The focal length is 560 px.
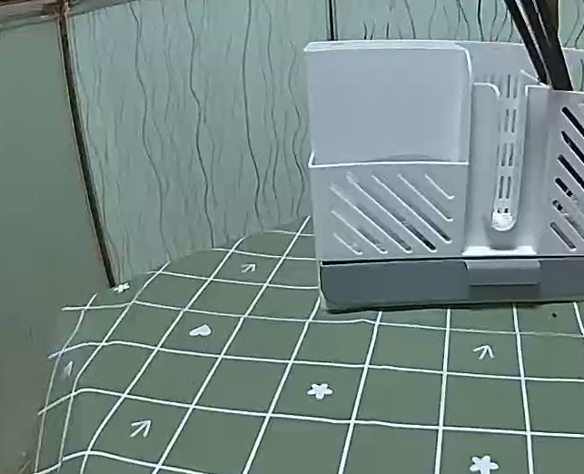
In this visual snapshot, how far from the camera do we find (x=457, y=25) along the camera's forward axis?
697 mm

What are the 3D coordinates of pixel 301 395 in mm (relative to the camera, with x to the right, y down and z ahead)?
(5, 92, 317)

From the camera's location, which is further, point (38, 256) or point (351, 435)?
point (38, 256)

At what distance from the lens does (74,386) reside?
35.1cm

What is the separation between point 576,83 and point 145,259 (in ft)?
2.591

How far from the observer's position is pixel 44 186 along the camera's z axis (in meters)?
0.846

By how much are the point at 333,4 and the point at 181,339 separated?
21.31 inches

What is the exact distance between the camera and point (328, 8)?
0.734 m

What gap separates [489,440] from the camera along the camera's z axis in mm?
265

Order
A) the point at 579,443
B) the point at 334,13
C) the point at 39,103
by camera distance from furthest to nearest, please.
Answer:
the point at 39,103 → the point at 334,13 → the point at 579,443

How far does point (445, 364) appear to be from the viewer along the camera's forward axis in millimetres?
329

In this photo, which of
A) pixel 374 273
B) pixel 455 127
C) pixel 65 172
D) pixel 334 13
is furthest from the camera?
pixel 65 172

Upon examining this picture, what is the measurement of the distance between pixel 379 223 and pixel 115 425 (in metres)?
0.213

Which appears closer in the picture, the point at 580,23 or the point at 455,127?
the point at 455,127

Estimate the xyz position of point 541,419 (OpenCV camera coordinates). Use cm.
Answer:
(13.6, 9.8, 27.2)

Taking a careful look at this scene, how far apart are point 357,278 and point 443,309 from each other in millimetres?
68

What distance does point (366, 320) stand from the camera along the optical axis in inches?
15.11

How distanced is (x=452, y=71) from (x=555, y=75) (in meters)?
0.065

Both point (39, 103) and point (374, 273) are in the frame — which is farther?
point (39, 103)

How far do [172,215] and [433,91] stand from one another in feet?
2.169

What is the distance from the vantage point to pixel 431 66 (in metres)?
0.342

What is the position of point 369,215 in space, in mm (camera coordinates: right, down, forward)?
(51, -15, 372)

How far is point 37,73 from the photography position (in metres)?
0.811
